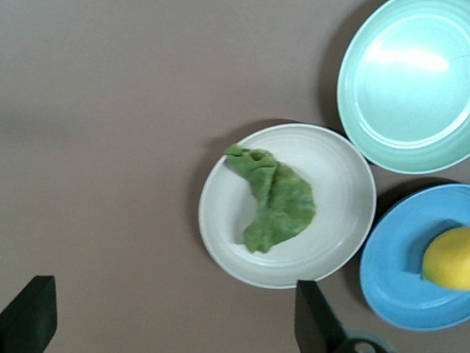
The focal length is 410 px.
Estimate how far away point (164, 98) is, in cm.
43.3
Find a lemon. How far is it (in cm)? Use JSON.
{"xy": [462, 258], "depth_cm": 44.8}
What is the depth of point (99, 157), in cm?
44.5
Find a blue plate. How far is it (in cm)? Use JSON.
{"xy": [393, 282], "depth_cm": 50.3}
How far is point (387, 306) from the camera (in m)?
0.505
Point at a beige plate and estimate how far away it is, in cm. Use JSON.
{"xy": [338, 236], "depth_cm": 47.3}
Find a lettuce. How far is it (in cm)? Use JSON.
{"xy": [274, 197], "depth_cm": 45.1}
